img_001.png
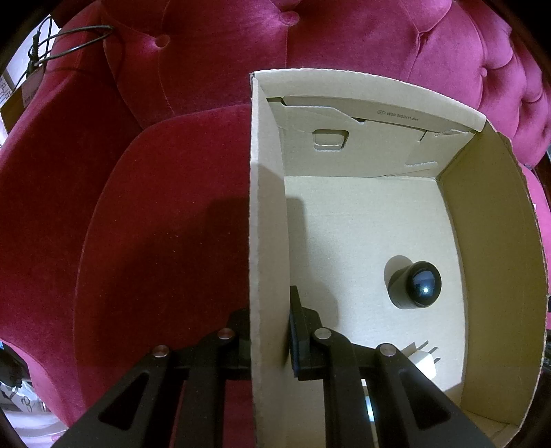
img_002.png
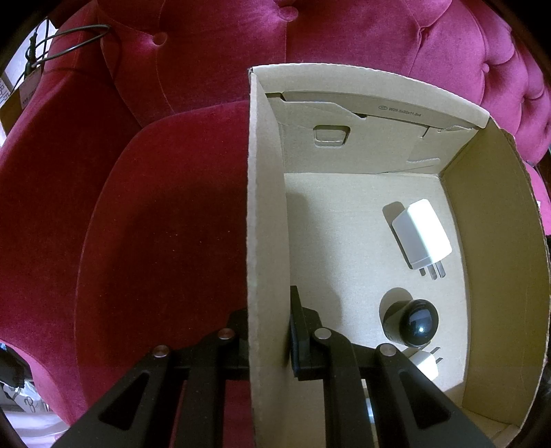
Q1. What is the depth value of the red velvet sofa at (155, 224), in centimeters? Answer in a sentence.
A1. The range from the camera to the red velvet sofa at (155, 224) is 20.3 cm.

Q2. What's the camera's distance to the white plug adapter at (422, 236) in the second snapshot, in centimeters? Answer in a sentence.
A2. From where the picture was taken, the white plug adapter at (422, 236) in the second snapshot is about 14.0 cm away.

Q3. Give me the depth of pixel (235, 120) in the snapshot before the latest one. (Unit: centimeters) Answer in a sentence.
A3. In camera coordinates, pixel (235, 120) in the snapshot before the latest one has a depth of 25.8 cm.

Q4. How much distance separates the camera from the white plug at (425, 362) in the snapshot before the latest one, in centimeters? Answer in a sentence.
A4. The distance between the lens and the white plug at (425, 362) in the snapshot before the latest one is 11.9 cm.

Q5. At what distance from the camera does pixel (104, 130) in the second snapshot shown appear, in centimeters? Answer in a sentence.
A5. Judging by eye, pixel (104, 130) in the second snapshot shown is 22.2 cm from the camera.

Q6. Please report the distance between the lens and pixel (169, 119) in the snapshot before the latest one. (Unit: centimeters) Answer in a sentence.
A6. Relative to the camera, pixel (169, 119) in the snapshot before the latest one sits at a depth of 28.5 cm.

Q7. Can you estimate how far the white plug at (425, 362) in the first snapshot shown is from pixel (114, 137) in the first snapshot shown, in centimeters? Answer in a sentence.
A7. Pixel (114, 137) in the first snapshot shown and the white plug at (425, 362) in the first snapshot shown sit about 48.5 cm from each other.

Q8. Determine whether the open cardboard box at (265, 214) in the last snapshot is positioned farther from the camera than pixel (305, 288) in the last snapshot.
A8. Nope

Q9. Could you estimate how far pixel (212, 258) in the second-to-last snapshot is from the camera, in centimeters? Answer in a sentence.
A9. Pixel (212, 258) in the second-to-last snapshot sits 18.6 cm from the camera.

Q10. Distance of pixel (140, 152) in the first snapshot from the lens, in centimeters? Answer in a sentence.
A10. From where the picture was taken, pixel (140, 152) in the first snapshot is about 25.6 cm away.

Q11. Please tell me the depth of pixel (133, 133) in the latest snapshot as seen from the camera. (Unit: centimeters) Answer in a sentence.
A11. Seen from the camera, pixel (133, 133) in the latest snapshot lies at a depth of 28.9 cm.

